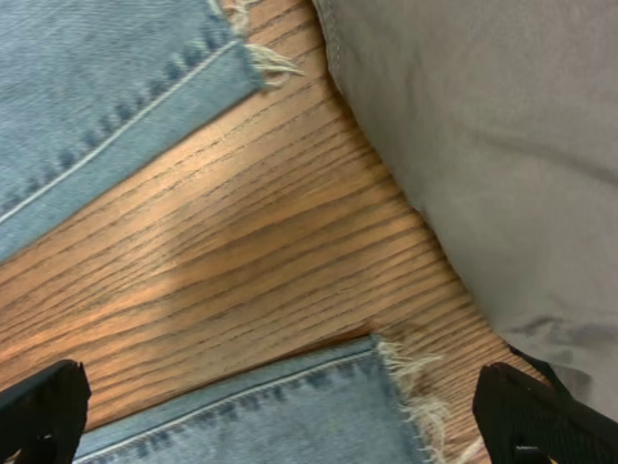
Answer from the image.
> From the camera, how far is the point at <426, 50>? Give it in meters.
0.148 m
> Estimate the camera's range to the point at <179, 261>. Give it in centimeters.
18.7 cm
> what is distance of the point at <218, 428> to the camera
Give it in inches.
7.9 in
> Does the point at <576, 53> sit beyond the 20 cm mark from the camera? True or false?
false
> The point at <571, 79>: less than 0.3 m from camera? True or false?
true
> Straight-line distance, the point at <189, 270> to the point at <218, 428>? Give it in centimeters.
8.0 cm
